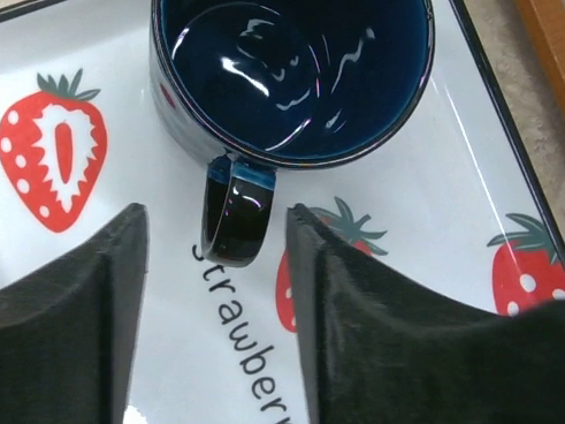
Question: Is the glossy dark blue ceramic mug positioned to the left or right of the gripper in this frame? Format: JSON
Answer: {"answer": "right"}

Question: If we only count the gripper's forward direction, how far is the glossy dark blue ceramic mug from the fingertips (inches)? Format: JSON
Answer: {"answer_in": 3.6}

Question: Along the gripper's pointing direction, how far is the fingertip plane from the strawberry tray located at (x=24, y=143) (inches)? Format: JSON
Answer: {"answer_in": 2.3}

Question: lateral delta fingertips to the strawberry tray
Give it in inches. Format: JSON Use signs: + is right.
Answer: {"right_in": -3.3}

